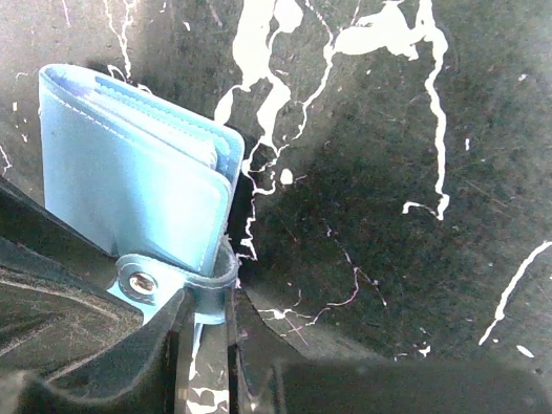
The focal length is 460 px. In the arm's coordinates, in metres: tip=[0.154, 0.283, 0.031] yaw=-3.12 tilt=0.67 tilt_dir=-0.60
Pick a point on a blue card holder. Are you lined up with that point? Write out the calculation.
Blue card holder: at (142, 160)
Going straight down, the gripper lands at: (233, 273)
Gap right in the picture: about -0.020 m
Gap up in the picture: about 0.043 m
Picture right, in the arm's axes = (cos(yaw), sin(yaw)) = (cos(-3.12), sin(-3.12)) = (-1.000, -0.022)
Picture up, in the arm's axes = (-sin(yaw), cos(yaw)) = (0.022, -1.000)
Move = gap right * picture right + gap up * picture up = -0.020 * (-1.000, -0.022) + 0.043 * (0.022, -1.000) = (0.021, -0.043) m
Target = tip + move = (0.154, 0.283) + (0.021, -0.043) = (0.175, 0.240) m
Length of the move = sqrt(0.021^2 + (-0.043)^2) = 0.048 m
Lined up (within 0.02 m)? 0.048 >= 0.02, so no
